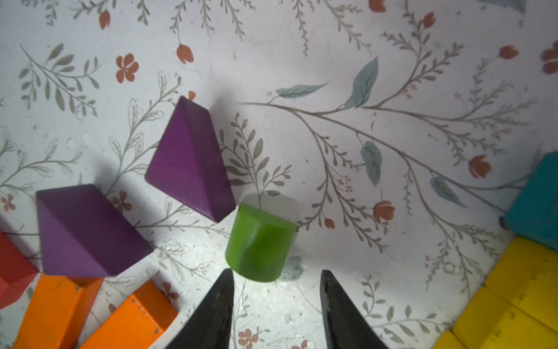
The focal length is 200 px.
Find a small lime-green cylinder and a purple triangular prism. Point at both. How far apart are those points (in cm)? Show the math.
Small lime-green cylinder: at (259, 242), depth ≈ 9.9 cm
Purple triangular prism: at (87, 233), depth ≈ 10.6 cm
Gap across the image ≈ 9.4 cm
Depth gap = 10.6 - 9.9 = 0.7 cm
Straight-line distance = sqrt(gap across the image^2 + depth gap^2) = sqrt(9.4^2 + 0.7^2) = 9.4 cm
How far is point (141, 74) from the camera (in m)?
0.12
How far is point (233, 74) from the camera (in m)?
0.12
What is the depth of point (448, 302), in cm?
10.9
